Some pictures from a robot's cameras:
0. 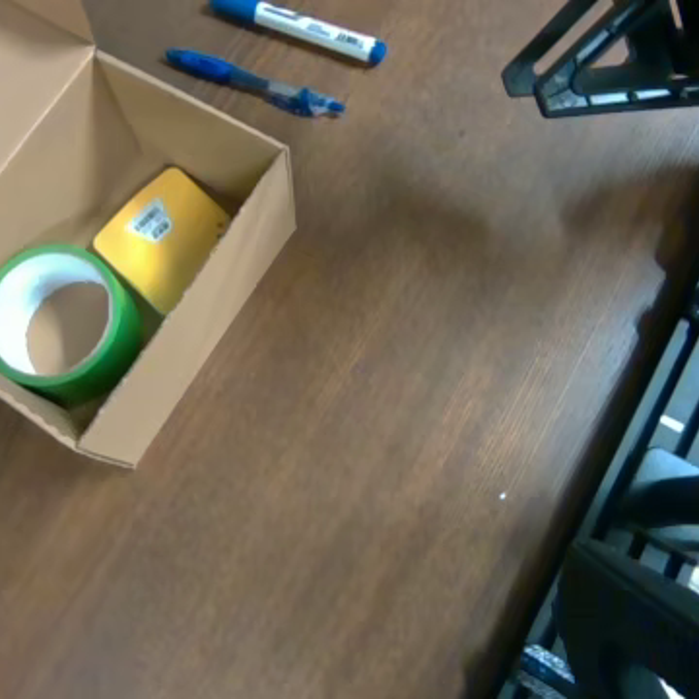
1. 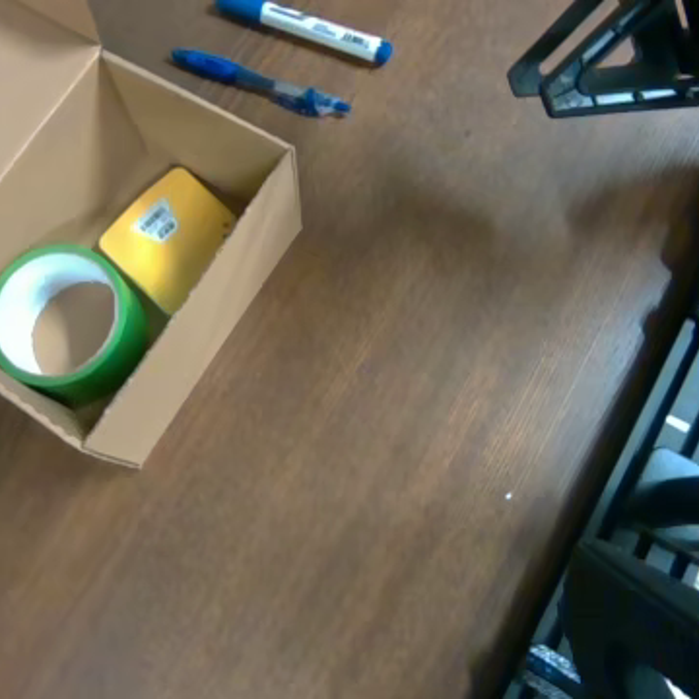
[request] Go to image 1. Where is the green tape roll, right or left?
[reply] left
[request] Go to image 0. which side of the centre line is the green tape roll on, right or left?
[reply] left
